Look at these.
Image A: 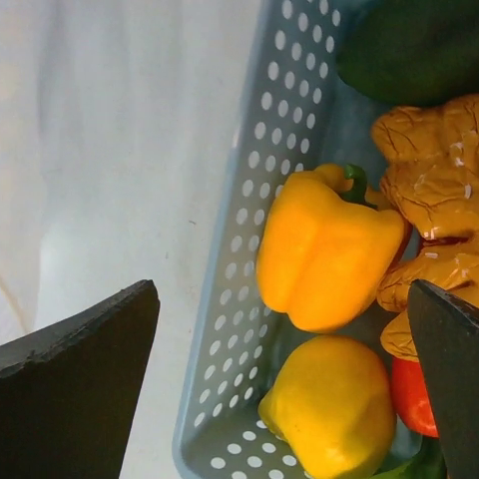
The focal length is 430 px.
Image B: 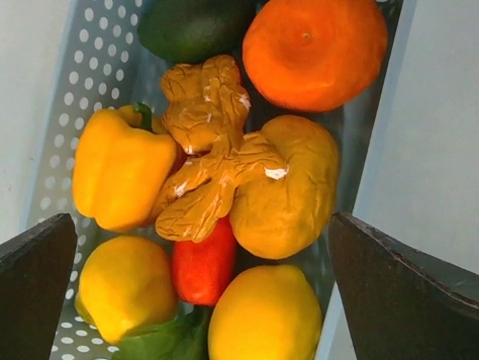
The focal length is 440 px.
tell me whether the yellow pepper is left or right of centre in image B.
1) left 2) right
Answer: 1
